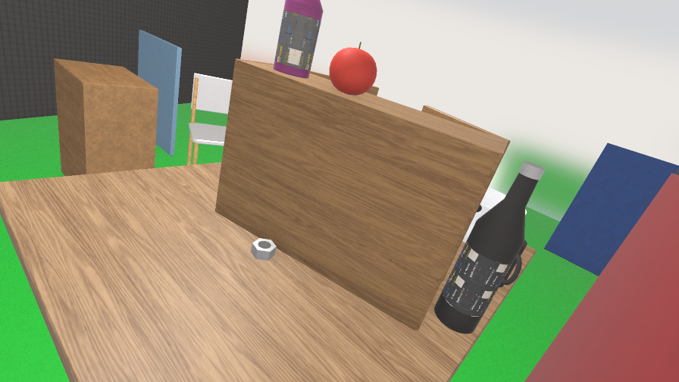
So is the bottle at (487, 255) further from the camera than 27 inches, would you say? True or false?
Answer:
False.
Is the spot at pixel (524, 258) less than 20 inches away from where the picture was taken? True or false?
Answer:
False.
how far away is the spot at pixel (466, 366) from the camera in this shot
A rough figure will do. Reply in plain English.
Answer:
Seen from the camera, the spot at pixel (466, 366) lies at a depth of 70 inches.
